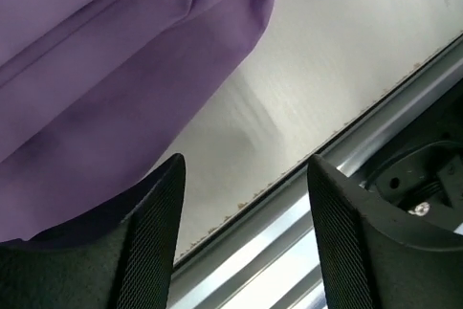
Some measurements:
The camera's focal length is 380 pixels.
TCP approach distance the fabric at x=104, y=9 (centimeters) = 3.7
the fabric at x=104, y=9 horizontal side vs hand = left
